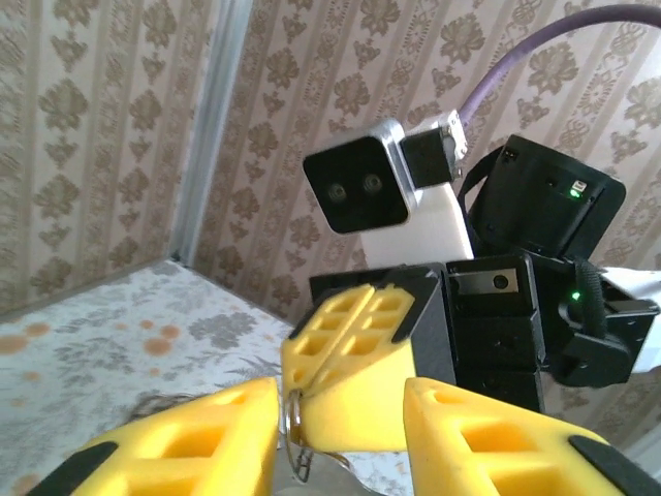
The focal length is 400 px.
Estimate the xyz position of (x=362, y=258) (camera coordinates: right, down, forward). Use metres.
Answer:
(0.053, 0.019, 0.769)

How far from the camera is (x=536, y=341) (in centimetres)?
15.4

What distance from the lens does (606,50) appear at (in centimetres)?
56.1

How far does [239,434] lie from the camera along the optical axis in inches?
2.61

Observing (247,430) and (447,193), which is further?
(447,193)

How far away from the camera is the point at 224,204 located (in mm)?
851

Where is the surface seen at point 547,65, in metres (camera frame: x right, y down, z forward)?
(0.316, -0.270, 0.589)

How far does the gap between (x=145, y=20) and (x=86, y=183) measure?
0.859 ft

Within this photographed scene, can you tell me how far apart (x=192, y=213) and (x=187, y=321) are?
274mm

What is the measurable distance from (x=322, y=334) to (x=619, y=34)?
0.658 m

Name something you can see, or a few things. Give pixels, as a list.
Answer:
- keyring (293, 434)

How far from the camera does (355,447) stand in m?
0.113

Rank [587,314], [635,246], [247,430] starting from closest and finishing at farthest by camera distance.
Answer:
1. [247,430]
2. [587,314]
3. [635,246]

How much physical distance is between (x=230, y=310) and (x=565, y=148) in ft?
2.056

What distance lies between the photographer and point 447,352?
0.144m

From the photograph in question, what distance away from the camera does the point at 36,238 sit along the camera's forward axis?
0.585 metres

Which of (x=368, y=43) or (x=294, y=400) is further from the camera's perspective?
(x=368, y=43)

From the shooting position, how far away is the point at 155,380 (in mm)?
553
